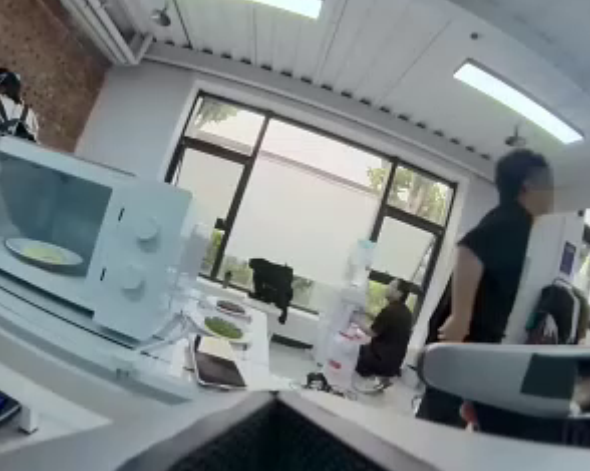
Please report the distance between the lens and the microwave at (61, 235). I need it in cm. The depth is 62.9 centimeters.
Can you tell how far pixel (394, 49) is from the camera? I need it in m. Approximately 2.188 meters.
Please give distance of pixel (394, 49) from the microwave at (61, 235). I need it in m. The distance is about 2.578 meters.
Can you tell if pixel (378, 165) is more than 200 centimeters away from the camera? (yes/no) Yes
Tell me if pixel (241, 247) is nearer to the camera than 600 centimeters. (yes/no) Yes
